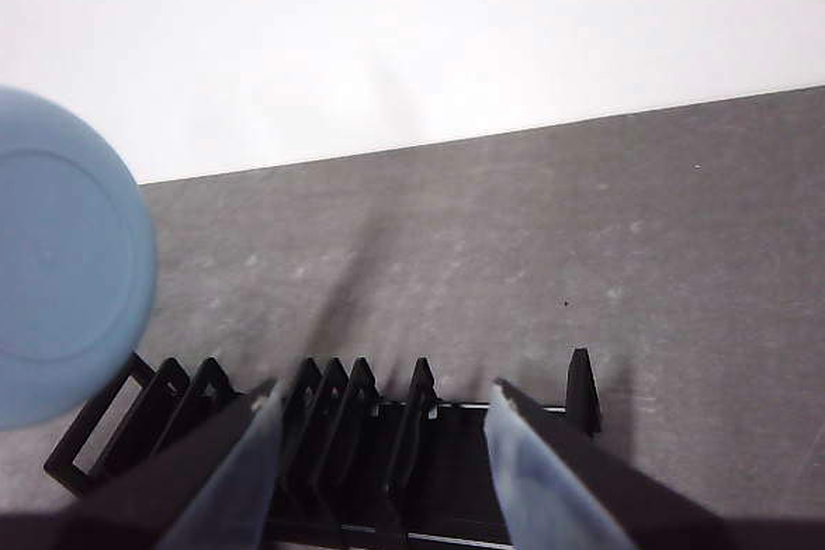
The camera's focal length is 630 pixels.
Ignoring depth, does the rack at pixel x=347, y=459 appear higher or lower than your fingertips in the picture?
Lower
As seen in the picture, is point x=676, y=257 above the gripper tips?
Yes
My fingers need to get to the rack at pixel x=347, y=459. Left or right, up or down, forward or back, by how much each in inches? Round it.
Left: 1 in; down: 9 in; forward: 10 in
